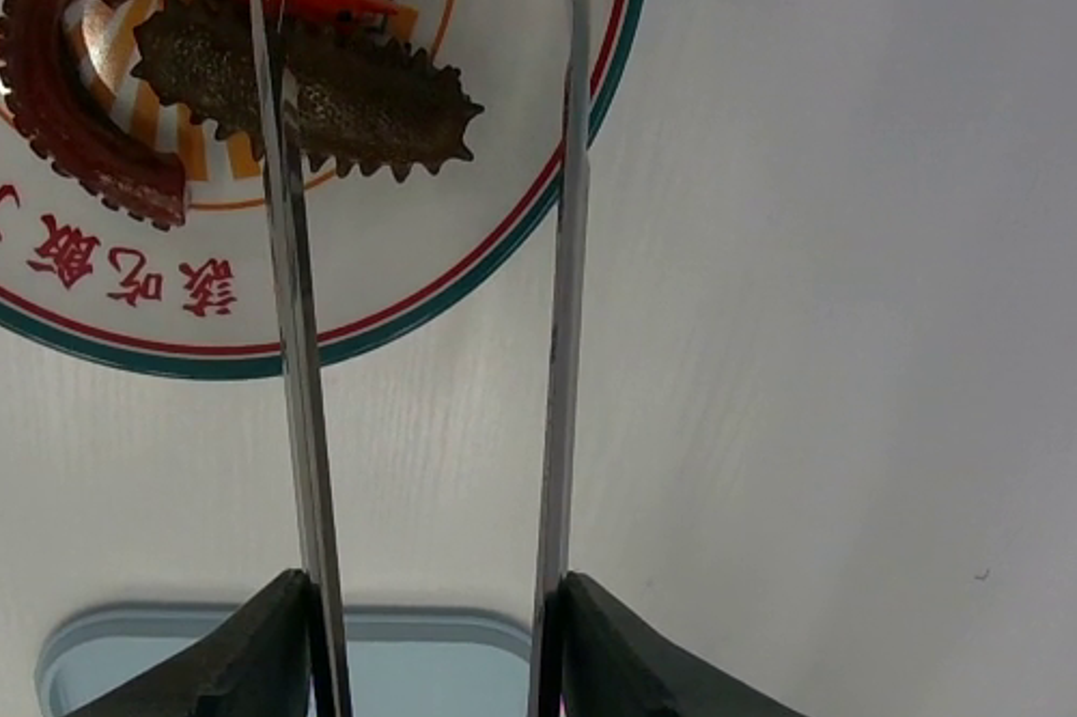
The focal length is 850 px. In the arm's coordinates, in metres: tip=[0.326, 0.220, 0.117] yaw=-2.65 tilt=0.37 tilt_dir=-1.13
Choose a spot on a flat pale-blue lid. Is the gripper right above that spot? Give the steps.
Flat pale-blue lid: pixel (393, 711)
Where the gripper would land: (429, 369)
Error right in the picture ≈ -0.015 m
Error up in the picture ≈ -0.137 m
Picture right, in the arm's axes = (cos(yaw), sin(yaw)) = (cos(-2.65), sin(-2.65)) = (-0.882, -0.472)
Picture up, in the arm's axes = (-sin(yaw), cos(yaw)) = (0.472, -0.882)
Move = error right * picture right + error up * picture up = -0.015 * (-0.882, -0.472) + (-0.137) * (0.472, -0.882) = (-0.051, 0.128) m
Target = tip + move = (0.326, 0.220) + (-0.051, 0.128) = (0.275, 0.348) m
Length of the move = sqrt((-0.051)^2 + 0.128^2) = 0.138 m
Lined up (within 0.02 m)? 0.138 >= 0.02, so no
